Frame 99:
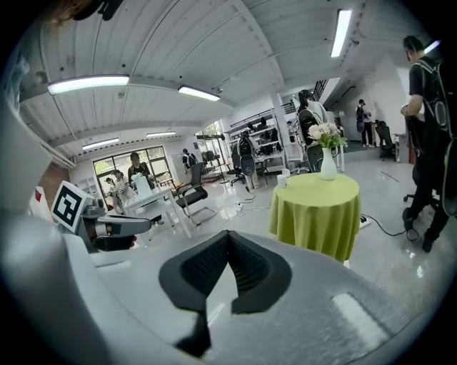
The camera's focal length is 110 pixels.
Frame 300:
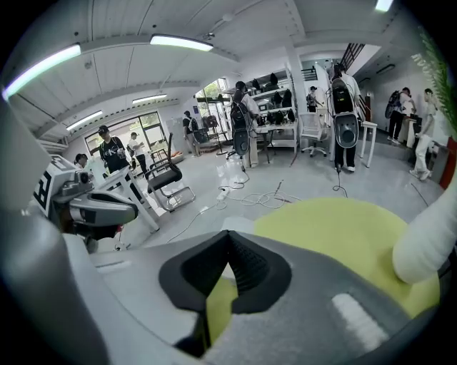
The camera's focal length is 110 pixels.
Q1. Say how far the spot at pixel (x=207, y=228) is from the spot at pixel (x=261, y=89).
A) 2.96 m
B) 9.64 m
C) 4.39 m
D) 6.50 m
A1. A

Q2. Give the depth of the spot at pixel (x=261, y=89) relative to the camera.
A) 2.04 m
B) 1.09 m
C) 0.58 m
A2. A

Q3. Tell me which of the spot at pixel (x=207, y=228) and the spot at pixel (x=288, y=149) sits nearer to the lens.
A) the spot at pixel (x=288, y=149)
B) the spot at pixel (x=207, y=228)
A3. B

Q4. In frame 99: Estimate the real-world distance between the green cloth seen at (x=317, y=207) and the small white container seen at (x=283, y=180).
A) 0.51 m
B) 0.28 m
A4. B

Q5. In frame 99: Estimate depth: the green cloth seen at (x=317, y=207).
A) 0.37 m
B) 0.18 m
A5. A

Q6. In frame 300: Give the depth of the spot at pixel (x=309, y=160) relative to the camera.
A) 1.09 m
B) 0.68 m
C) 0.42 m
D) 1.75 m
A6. D

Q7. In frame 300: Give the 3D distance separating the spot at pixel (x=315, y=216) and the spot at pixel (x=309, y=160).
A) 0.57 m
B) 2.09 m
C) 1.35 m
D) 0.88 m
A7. B

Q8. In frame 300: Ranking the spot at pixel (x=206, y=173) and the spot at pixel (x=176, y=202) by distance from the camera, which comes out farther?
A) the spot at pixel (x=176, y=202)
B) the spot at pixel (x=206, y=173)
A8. B

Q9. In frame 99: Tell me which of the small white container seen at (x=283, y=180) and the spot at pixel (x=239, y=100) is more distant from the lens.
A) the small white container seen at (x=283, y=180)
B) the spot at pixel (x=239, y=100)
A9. B

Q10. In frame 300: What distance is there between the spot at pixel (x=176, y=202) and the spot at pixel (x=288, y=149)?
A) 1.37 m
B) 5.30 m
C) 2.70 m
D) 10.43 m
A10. C

